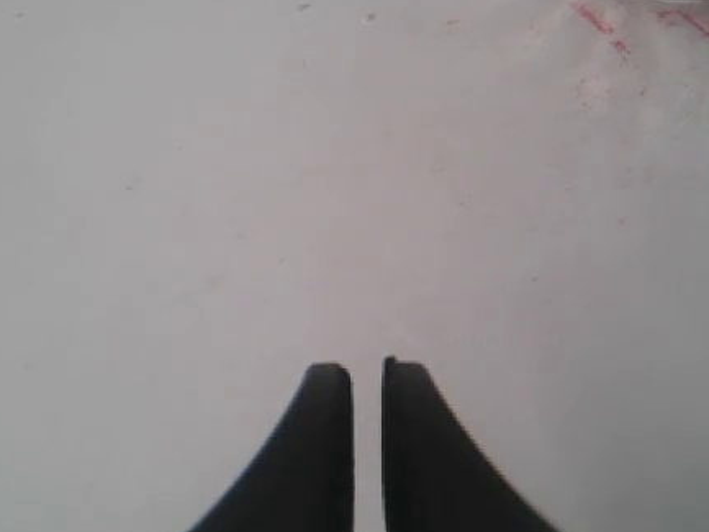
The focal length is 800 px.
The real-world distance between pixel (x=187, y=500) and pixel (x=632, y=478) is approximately 16.1 cm.
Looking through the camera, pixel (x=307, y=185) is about 38.2 cm away.
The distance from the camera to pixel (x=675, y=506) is 26.8 cm.
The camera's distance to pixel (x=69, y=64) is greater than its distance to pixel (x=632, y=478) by 19.7 cm.
